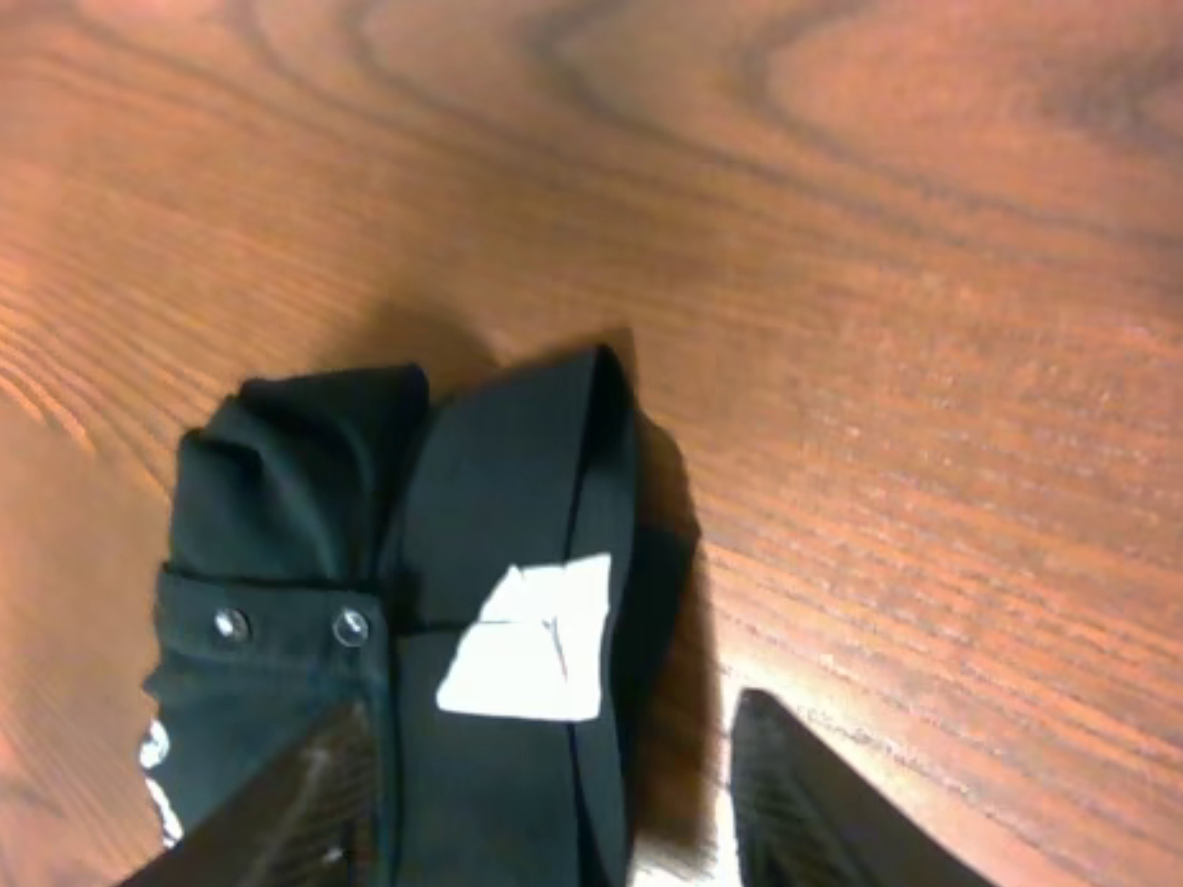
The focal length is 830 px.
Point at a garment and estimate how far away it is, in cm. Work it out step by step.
Pixel: (366, 499)
Endpoints: (160, 591), (662, 652)
Span in the image = √((662 - 160)² + (652 - 591)²) = 506 px
Physical span ≈ 17.6 cm
Depth = focal length × physical span / span in the image = 830 × 17.6 / 506 = 28.9 cm
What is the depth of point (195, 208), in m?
0.431
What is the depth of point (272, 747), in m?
0.277
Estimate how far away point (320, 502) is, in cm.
27.4
